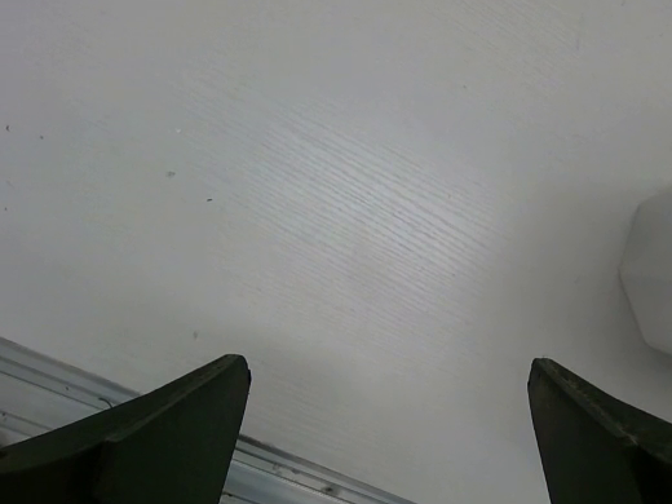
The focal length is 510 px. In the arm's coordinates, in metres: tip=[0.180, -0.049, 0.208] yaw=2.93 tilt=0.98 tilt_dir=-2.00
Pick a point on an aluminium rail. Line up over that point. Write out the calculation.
Aluminium rail: pixel (323, 494)
Going straight down, the gripper lands at: (306, 354)
Error right in the picture ~ 0.013 m
Error up in the picture ~ -0.094 m
Picture right, in the arm's axes = (cos(yaw), sin(yaw)) = (cos(2.93), sin(2.93)) = (-0.978, 0.210)
Picture up, in the arm's axes = (-sin(yaw), cos(yaw)) = (-0.210, -0.978)
Move = error right * picture right + error up * picture up = 0.013 * (-0.978, 0.210) + (-0.094) * (-0.210, -0.978) = (0.007, 0.095) m
New position = tip + move = (0.180, -0.049) + (0.007, 0.095) = (0.187, 0.046) m
Distance to move = sqrt(0.007**2 + 0.095**2) = 0.095 m
Lined up before the move (within 0.02 m)? 0.095 >= 0.02, so no
